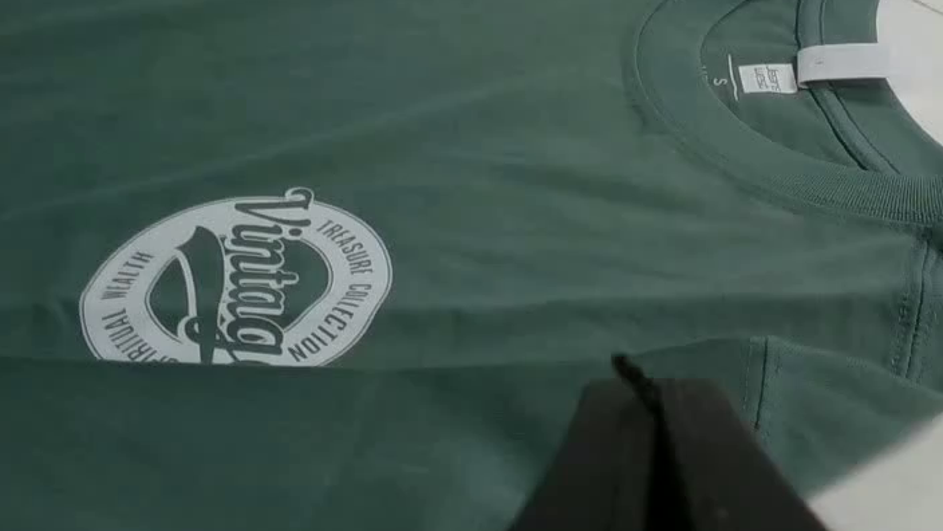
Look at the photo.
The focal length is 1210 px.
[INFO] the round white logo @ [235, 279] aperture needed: 3.1in
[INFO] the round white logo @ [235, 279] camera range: 13.1in
